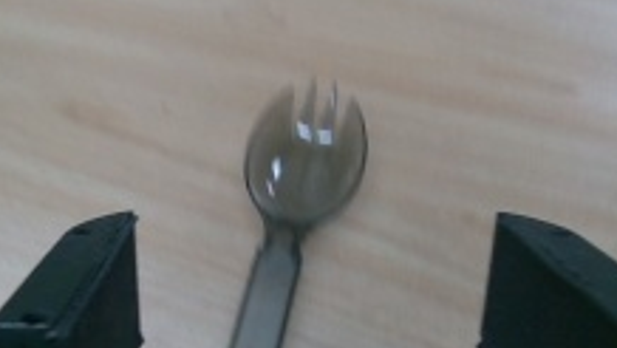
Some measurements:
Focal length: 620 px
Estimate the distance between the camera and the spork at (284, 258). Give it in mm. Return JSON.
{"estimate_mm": 149}

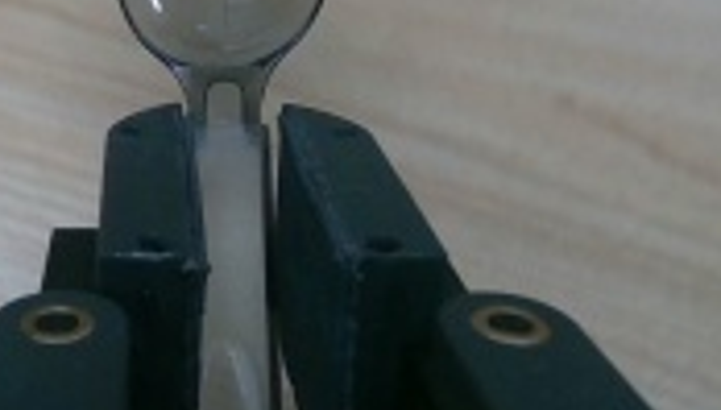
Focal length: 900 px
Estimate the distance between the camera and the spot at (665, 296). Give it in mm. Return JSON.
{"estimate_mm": 141}

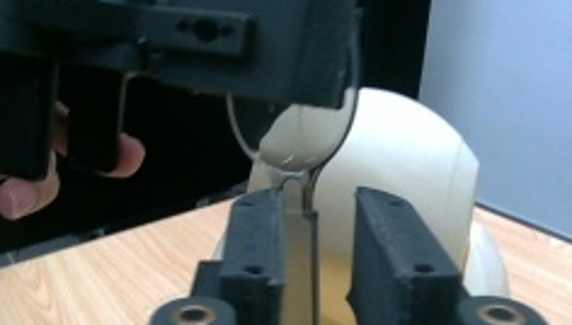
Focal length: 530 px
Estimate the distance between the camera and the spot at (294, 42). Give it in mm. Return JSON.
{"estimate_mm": 98}

